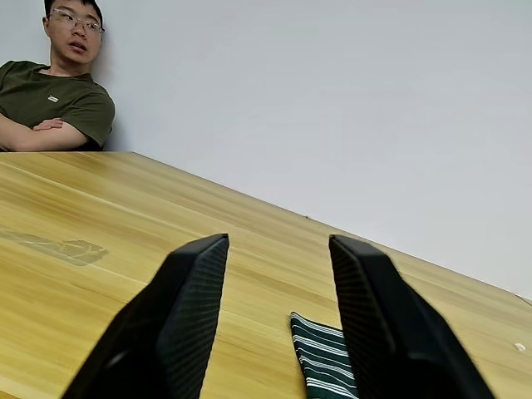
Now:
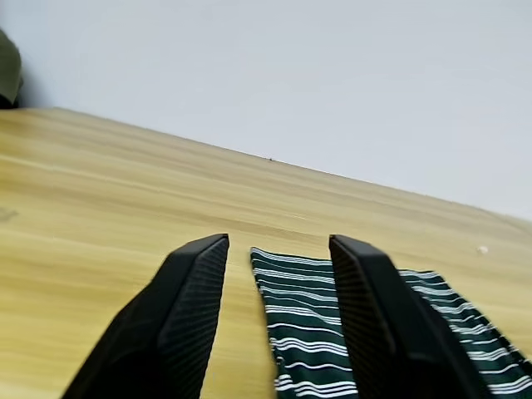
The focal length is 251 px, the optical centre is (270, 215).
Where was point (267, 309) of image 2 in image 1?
[307, 382]
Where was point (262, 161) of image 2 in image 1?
[299, 218]
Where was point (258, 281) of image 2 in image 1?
[297, 349]
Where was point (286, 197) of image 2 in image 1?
[322, 260]
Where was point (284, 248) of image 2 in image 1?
[321, 317]
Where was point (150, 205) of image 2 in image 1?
hidden
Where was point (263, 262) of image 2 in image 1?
[303, 329]
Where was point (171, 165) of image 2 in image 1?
[223, 217]
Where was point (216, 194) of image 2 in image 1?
[260, 251]
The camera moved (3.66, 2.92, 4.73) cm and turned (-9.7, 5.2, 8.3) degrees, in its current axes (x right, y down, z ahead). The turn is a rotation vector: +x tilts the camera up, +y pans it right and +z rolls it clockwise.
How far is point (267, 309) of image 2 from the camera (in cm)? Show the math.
In image 1: (307, 382)
Lens distortion: small
Corrected for the turn = (307, 382) rotated by (9.7, -5.2, -8.3) degrees = (300, 320)
Shift in x = 300 - 267 = 33 px
Pixels from centre = 300 - 270 = 30 px
Depth = (focal length * move right - pixels from centre * move ahead) / shift = (251 * 3.66 - 30 * 4.73) / 33 = (918.66 - 141.9) / 33 = 776.76 / 33 = 23.5 cm
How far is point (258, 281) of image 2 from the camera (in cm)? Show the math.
In image 1: (297, 349)
Lens distortion: small
Corrected for the turn = (297, 349) rotated by (9.7, -5.2, -8.3) degrees = (288, 295)
Shift in x = 288 - 258 = 30 px
Pixels from centre = 288 - 270 = 18 px
Depth = (focal length * move right - pixels from centre * move ahead) / shift = (251 * 3.66 - 18 * 4.73) / 30 = (918.66 - 85.14) / 30 = 833.52 / 30 = 27.8 cm
